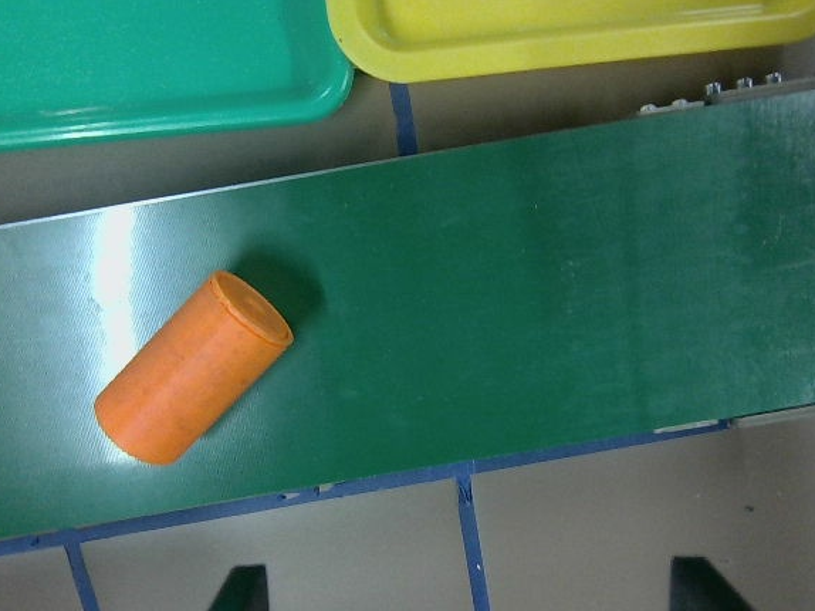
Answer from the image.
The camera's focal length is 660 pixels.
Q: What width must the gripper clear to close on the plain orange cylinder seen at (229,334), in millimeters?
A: That'd be about 44 mm.
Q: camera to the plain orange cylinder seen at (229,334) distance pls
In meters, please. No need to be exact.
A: Somewhere near 0.28 m.
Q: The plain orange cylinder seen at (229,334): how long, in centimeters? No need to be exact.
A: About 9 cm, I think.
